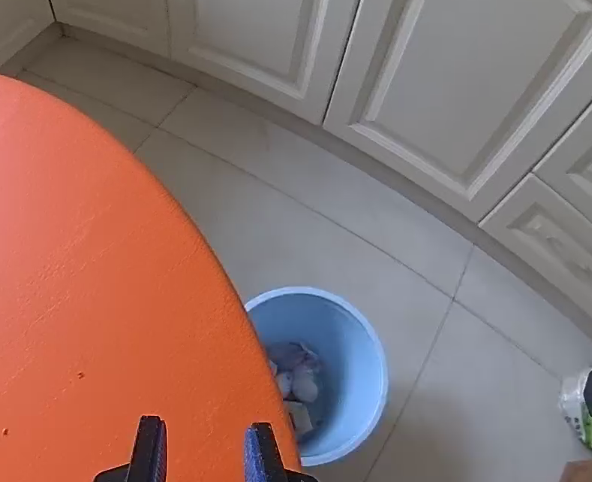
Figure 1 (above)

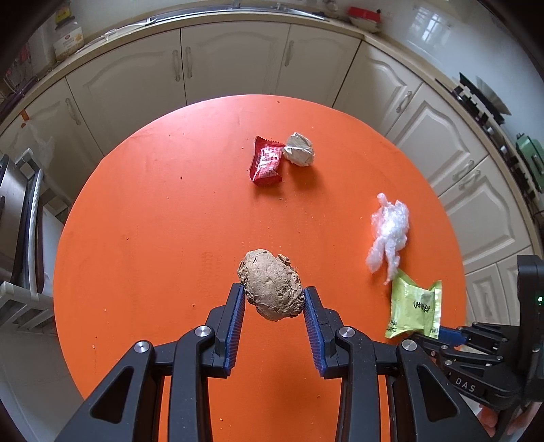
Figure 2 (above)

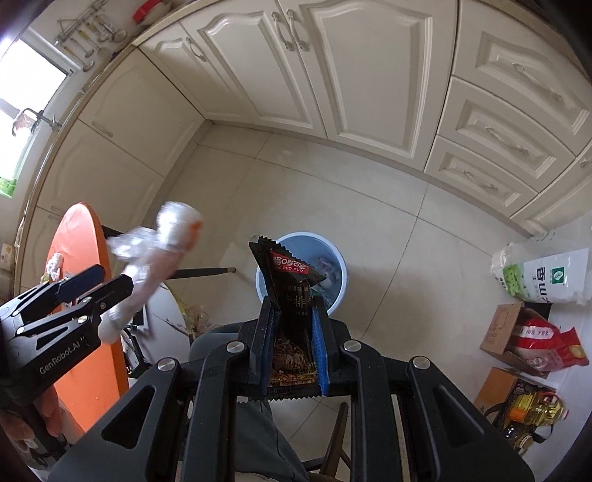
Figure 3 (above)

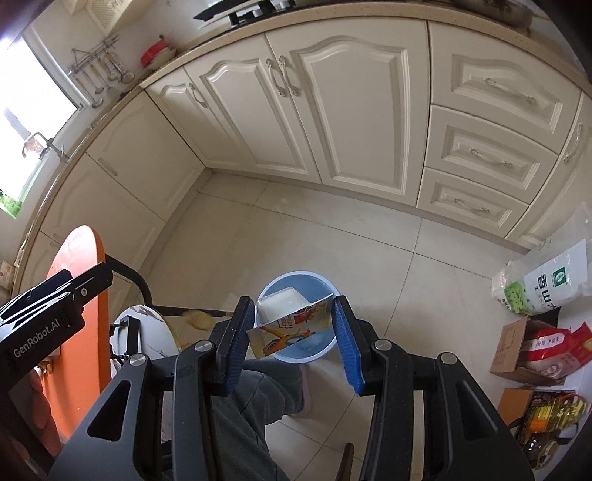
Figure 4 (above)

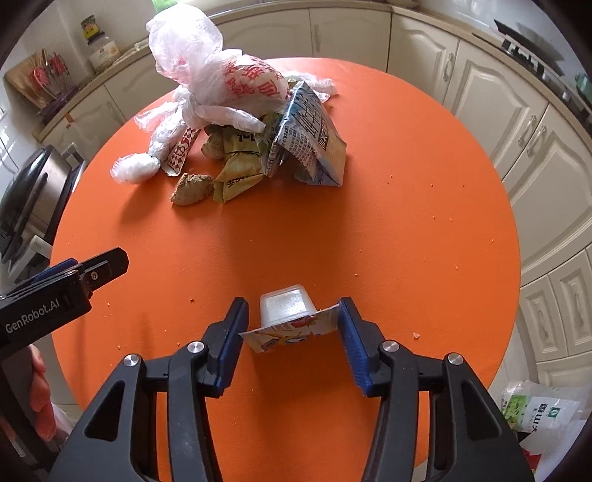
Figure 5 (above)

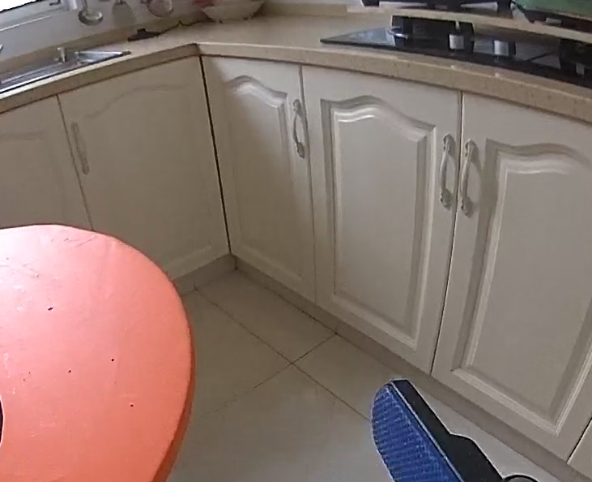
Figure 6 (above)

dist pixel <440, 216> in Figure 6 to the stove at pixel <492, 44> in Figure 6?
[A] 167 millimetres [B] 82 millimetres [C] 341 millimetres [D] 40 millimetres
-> [C] 341 millimetres
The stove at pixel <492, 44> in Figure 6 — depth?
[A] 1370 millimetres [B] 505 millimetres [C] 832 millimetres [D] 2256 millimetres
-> [C] 832 millimetres
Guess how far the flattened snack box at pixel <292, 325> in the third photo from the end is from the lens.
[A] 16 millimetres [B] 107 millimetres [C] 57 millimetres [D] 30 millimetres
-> [B] 107 millimetres
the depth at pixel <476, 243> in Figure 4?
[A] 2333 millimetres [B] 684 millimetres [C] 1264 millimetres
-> [B] 684 millimetres
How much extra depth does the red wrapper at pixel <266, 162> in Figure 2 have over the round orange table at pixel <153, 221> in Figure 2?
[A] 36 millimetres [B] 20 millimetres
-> [A] 36 millimetres
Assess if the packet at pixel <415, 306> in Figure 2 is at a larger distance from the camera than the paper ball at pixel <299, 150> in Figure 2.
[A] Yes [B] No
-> [B] No
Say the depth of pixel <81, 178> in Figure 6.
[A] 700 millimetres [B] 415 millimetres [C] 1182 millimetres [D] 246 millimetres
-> [C] 1182 millimetres
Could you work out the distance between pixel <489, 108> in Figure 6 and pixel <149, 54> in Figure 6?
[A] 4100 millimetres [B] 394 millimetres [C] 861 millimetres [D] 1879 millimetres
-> [C] 861 millimetres
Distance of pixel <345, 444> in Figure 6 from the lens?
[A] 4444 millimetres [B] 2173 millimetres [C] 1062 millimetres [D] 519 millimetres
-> [C] 1062 millimetres
